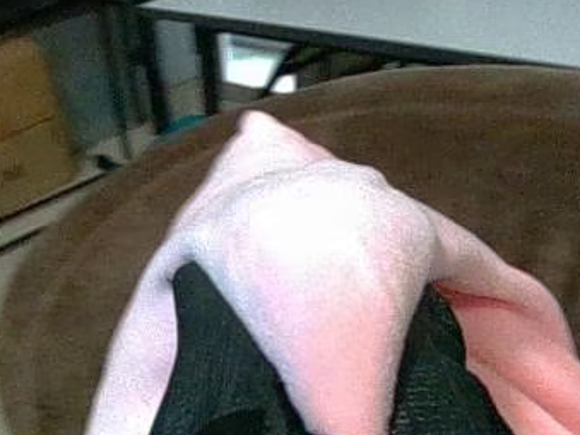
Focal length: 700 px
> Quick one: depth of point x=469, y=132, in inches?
22.9 in
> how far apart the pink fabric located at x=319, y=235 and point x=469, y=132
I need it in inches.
21.3 in
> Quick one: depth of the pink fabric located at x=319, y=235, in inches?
2.6 in
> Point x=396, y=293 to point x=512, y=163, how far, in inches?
20.7 in
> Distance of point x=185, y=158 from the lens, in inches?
25.4 in
